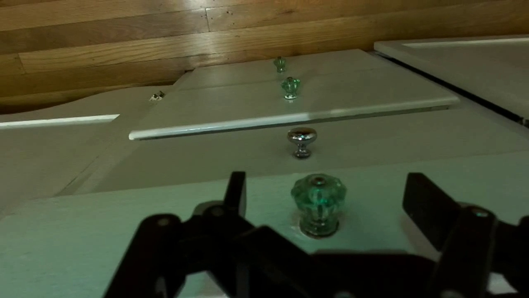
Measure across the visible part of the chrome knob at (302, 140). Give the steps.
Real size ~ 3.1 cm
Endpoints: (302, 127), (302, 158)
Size in the image = 158 - 127 = 31 px
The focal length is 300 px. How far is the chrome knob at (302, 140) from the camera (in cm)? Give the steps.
Distance from the camera = focal length * real size / size in the image = 300 * 3.1 / 31 = 30.0 cm
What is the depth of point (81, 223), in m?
0.246
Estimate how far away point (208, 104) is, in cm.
50.2
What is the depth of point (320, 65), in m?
0.683
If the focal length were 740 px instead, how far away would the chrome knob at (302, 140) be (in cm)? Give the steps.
Distance from the camera = focal length * real size / size in the image = 740 * 3.1 / 31 = 74.0 cm
